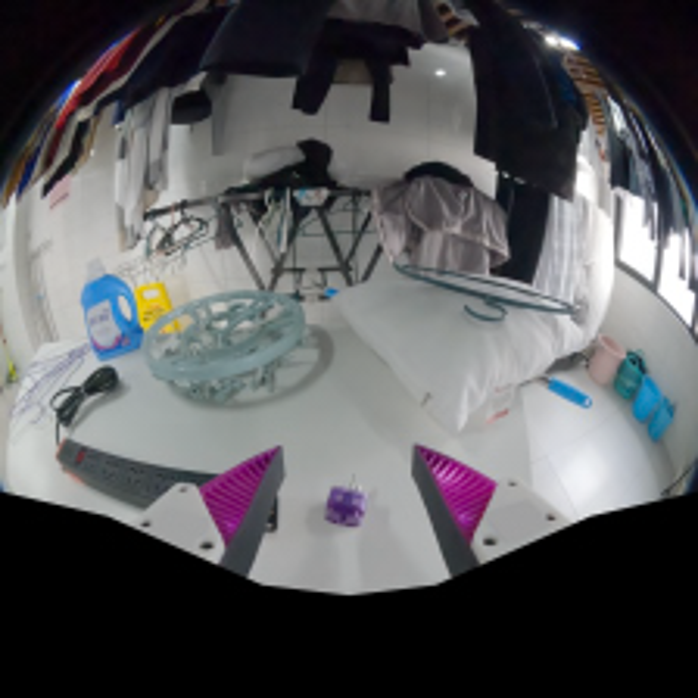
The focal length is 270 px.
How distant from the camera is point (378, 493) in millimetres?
269

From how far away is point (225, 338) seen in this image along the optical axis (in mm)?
449

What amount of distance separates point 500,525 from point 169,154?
1858mm

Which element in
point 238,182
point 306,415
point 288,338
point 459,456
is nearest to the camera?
point 459,456

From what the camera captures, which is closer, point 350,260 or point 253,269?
point 253,269

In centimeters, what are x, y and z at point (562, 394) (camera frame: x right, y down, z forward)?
(41.3, 9.0, 40.0)

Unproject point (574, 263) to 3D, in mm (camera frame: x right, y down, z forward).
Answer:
(1401, -525, 1175)

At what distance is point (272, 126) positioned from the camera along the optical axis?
1064 mm

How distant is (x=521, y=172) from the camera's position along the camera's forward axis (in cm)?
75.7

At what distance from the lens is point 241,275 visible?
1583 millimetres

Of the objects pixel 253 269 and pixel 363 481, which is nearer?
pixel 363 481

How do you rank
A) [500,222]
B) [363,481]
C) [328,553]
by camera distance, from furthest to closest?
[500,222] → [363,481] → [328,553]

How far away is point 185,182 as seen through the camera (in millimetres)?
1124

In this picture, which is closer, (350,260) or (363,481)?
(363,481)

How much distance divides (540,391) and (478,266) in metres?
0.736

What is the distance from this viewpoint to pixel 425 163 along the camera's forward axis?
40.80 inches

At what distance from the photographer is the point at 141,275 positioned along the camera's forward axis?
34.21 inches

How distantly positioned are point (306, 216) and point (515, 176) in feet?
2.935

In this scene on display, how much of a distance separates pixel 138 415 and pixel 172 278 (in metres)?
1.543

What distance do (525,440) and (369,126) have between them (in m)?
1.625

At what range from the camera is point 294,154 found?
0.980 m

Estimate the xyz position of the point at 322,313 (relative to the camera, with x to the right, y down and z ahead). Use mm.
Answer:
(-136, -176, 1372)

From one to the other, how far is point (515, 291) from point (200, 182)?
1.595 m
